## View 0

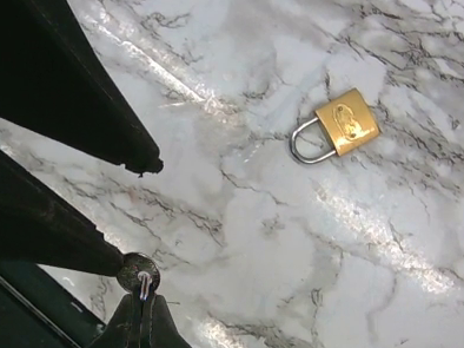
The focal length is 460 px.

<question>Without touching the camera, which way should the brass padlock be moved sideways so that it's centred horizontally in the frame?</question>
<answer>left</answer>
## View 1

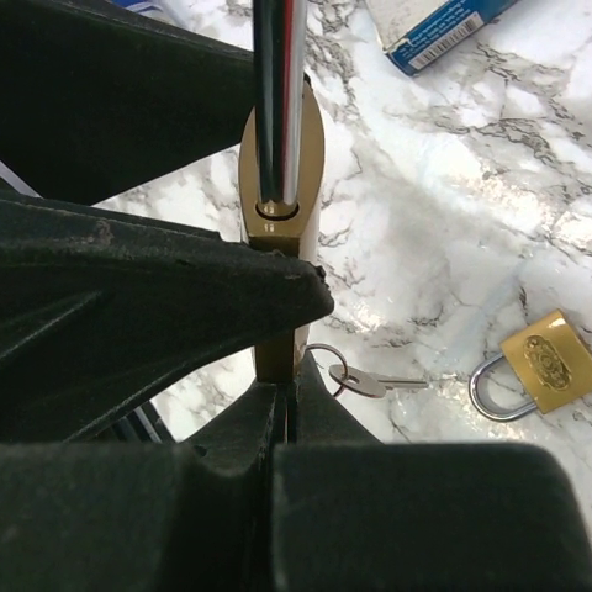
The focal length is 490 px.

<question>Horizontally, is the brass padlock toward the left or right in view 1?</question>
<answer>right</answer>
